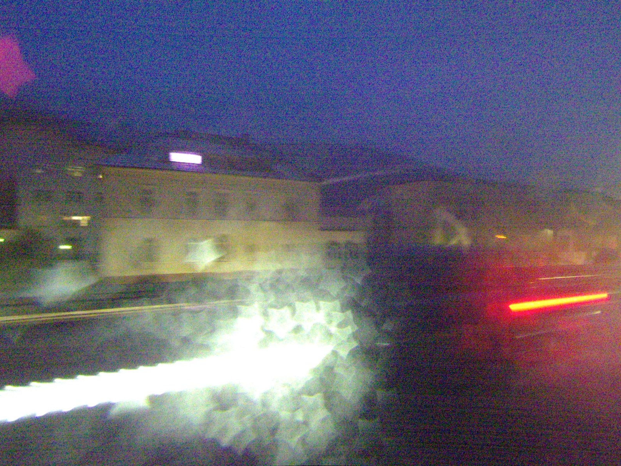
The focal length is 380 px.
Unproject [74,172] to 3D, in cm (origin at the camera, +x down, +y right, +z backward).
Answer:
(-1013, -4095, -6760)

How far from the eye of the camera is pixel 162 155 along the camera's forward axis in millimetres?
34664

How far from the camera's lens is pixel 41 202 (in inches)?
2589

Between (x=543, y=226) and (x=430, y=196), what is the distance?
81.6ft

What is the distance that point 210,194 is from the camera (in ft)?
117

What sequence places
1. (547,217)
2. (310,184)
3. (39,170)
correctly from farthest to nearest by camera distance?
(39,170), (547,217), (310,184)

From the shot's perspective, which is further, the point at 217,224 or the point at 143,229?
the point at 217,224

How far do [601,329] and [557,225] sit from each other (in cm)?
6844

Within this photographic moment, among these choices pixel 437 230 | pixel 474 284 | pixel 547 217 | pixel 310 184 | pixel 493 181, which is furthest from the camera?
pixel 547 217

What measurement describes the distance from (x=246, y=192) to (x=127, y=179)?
10354 mm

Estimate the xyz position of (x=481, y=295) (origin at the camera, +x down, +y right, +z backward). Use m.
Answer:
(0.51, 1.45, -3.20)

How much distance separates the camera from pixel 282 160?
41050 millimetres

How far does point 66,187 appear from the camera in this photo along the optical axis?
67262mm

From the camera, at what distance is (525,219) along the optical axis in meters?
57.9

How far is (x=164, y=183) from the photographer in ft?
111

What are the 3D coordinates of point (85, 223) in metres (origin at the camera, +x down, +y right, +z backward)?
(-1.61, -39.67, -68.76)

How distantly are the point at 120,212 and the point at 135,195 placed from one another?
1.82 m

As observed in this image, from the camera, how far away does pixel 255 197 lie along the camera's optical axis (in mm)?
37731

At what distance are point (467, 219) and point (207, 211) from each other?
35.4 metres

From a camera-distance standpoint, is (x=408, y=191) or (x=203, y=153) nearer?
(x=203, y=153)

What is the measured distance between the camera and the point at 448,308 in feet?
10.6

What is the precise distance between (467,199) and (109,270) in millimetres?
43927

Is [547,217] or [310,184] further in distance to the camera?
[547,217]
